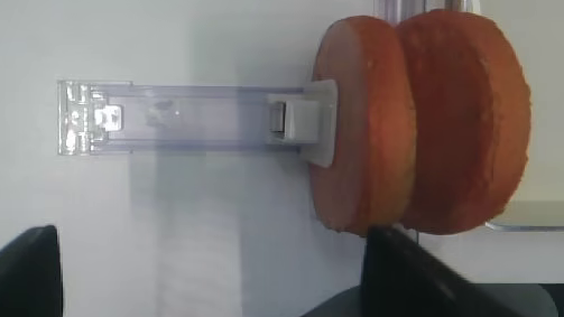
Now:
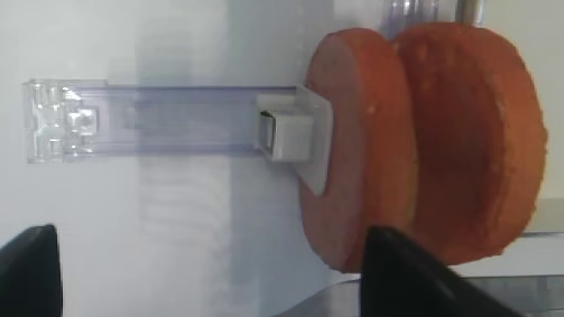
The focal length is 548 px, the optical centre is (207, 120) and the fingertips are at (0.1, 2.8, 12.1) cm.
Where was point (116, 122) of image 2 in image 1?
[138, 120]
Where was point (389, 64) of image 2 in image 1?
[386, 36]
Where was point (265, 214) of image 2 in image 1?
[277, 211]
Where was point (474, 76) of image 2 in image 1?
[460, 42]
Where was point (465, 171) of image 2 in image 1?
[461, 131]
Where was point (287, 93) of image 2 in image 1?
[295, 92]
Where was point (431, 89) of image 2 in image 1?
[424, 66]
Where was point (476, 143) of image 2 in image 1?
[466, 101]
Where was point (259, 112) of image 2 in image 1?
[270, 108]
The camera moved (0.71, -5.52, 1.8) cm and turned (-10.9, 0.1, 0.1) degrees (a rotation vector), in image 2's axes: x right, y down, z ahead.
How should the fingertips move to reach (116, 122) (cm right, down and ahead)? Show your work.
Match in image 1: (138, 120)
Lens distortion: small
With the camera's turn undone = (138, 120) rotated by (10.9, -0.1, -0.1) degrees = (136, 15)
Disparity in y = 15 - 122 = -107 px
Pixels from centre = 15 - 120 = -105 px
Depth = (focal length * move down - pixels from centre * move ahead) / disparity = (548 * (-5.52) - (-105) * 1.8) / (-107) = (-3024.96 - (-189)) / (-107) = -2835.96 / (-107) = 26.5 cm
Right of the camera = (x - centre x) * depth / focal length = (116 - 207) * 26.5 / 548 = -4.4 cm
Down from the camera = (y - centre y) * depth / focal length = (122 - 120) * 26.5 / 548 = 0.1 cm
Offset = (right, down, depth) - fingertips = (-4.4, 0.1, 26.5) - (0.1, 2.8, 12.1) = (-4.5, -2.7, 14.4) cm
Would closing now pinch that exact spot? no
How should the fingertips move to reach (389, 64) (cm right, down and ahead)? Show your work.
Match in image 1: (386, 36)
Lens distortion: small
With the camera's turn undone = (386, 36) rotated by (10.9, -0.1, -0.1) degrees = (394, -76)
Disparity in y = -76 - 64 = -140 px
Pixels from centre = -76 - 120 = -196 px
Depth = (focal length * move down - pixels from centre * move ahead) / disparity = (548 * (-5.52) - (-196) * 1.8) / (-140) = (-3024.96 - (-352.8)) / (-140) = -2672.16 / (-140) = 19.1 cm
Right of the camera = (x - centre x) * depth / focal length = (389 - 207) * 19.1 / 548 = 6.3 cm
Down from the camera = (y - centre y) * depth / focal length = (64 - 120) * 19.1 / 548 = -2.0 cm
Offset = (right, down, depth) - fingertips = (6.3, -2.0, 19.1) - (0.1, 2.8, 12.1) = (6.2, -4.8, 7.0) cm
Would closing now pinch that exact spot? no
